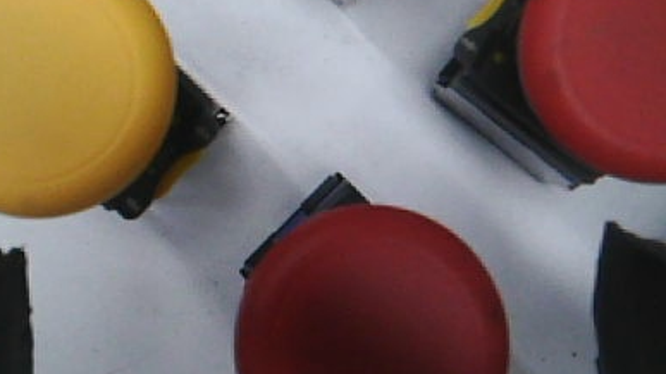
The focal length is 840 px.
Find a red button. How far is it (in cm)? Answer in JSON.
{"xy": [372, 331], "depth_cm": 11.6}
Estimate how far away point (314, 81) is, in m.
0.195
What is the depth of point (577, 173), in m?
0.162
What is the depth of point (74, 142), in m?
0.117
